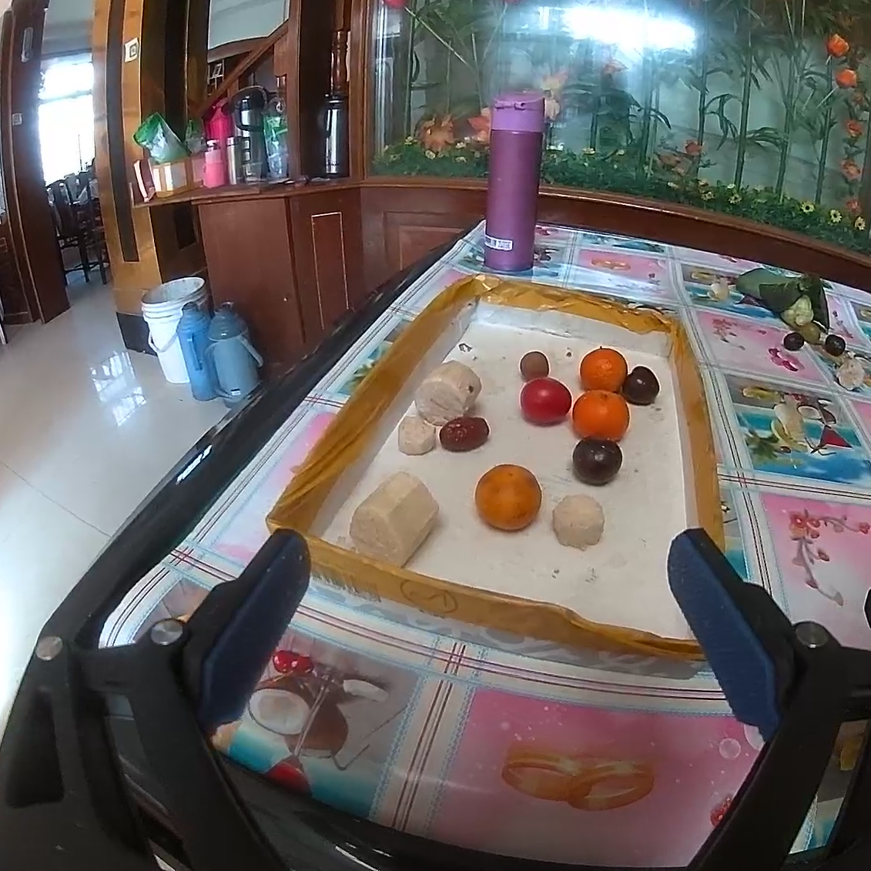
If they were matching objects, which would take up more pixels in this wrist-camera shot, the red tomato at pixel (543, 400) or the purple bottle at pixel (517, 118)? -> the red tomato
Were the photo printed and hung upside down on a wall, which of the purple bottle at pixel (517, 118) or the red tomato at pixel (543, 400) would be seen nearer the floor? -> the purple bottle
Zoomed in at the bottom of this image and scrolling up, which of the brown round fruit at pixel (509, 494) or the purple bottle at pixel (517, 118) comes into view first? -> the brown round fruit
